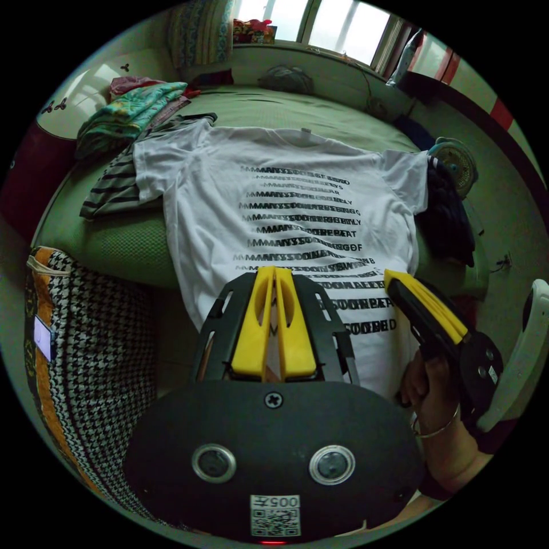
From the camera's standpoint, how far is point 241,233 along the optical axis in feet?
0.935

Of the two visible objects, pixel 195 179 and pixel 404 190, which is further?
pixel 404 190

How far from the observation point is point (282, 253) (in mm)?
277

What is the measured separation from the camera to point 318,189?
1.086 ft

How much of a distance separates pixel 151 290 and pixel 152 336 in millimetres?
207

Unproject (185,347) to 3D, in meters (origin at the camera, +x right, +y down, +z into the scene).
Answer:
(-0.403, 0.301, 0.598)

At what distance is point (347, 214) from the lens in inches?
12.41

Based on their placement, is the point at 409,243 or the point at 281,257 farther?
the point at 409,243

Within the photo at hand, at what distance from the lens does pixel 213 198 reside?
0.943 feet

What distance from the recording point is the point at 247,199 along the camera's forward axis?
30.5 centimetres

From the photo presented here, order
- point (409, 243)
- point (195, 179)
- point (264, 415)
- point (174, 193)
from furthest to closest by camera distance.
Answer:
point (409, 243)
point (195, 179)
point (174, 193)
point (264, 415)

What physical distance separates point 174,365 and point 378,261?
84.7 centimetres

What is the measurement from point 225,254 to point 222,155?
27.1 centimetres

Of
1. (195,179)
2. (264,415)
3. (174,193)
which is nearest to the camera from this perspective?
(264,415)

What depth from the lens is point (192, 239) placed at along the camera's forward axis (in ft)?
0.848

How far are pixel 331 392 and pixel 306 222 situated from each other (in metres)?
0.297

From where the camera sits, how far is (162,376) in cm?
55.6

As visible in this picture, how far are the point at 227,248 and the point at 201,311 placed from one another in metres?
0.124

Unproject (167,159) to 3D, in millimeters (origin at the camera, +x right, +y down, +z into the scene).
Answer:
(-256, -279, 258)

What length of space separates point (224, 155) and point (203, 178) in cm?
9.9

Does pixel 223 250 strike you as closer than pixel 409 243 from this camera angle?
Yes

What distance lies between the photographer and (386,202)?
34.9 cm

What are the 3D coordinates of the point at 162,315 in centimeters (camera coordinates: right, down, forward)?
(-52.6, 16.8, 60.9)
